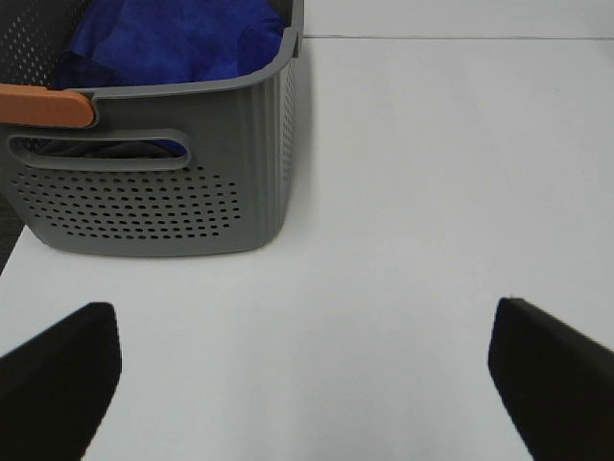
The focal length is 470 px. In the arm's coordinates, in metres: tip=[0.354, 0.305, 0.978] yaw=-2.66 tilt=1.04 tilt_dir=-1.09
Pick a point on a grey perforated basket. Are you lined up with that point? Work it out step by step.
Grey perforated basket: pixel (162, 207)
Going straight down, the gripper lands: below the picture
Error right in the picture ≈ -0.105 m
Error up in the picture ≈ 0.180 m
Picture right, in the arm's axes = (cos(yaw), sin(yaw)) = (cos(-2.66), sin(-2.66)) = (-0.886, -0.463)
Picture up, in the arm's axes = (-sin(yaw), cos(yaw)) = (0.463, -0.886)
Move = error right × picture right + error up × picture up = -0.105 × (-0.886, -0.463) + 0.180 × (0.463, -0.886) = (0.176, -0.111) m
Goal = tip + move = (0.354, 0.305) + (0.176, -0.111) = (0.530, 0.194) m
Distance to move = √(0.176² + (-0.111)²) = 0.208 m
Lined up (within 0.02 m)? 0.208 ≥ 0.02, so no
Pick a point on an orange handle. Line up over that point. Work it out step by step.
Orange handle: pixel (42, 106)
Going straight down, the gripper lands: below the picture
Error right in the picture ≈ -0.153 m
Error up in the picture ≈ 0.174 m
Picture right, in the arm's axes = (cos(yaw), sin(yaw)) = (cos(-2.66), sin(-2.66)) = (-0.886, -0.463)
Picture up, in the arm's axes = (-sin(yaw), cos(yaw)) = (0.463, -0.886)
Move = error right × picture right + error up × picture up = -0.153 × (-0.886, -0.463) + 0.174 × (0.463, -0.886) = (0.216, -0.083) m
Goal = tip + move = (0.354, 0.305) + (0.216, -0.083) = (0.570, 0.222) m
Distance to move = √(0.216² + (-0.083)²) = 0.231 m
Lined up already (within 0.02 m)? 0.231 ≥ 0.02, so no
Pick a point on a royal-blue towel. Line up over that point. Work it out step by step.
Royal-blue towel: pixel (177, 39)
Going straight down, the gripper lands: below the picture
Error right in the picture ≈ -0.128 m
Error up in the picture ≈ 0.395 m
Picture right, in the arm's axes = (cos(yaw), sin(yaw)) = (cos(-2.66), sin(-2.66)) = (-0.886, -0.463)
Picture up, in the arm's axes = (-sin(yaw), cos(yaw)) = (0.463, -0.886)
Move = error right × picture right + error up × picture up = -0.128 × (-0.886, -0.463) + 0.395 × (0.463, -0.886) = (0.296, -0.291) m
Goal = tip + move = (0.354, 0.305) + (0.296, -0.291) = (0.650, 0.014) m
Distance to move = √(0.296² + (-0.291)²) = 0.415 m
Lined up already (within 0.02 m)? 0.415 ≥ 0.02, so no
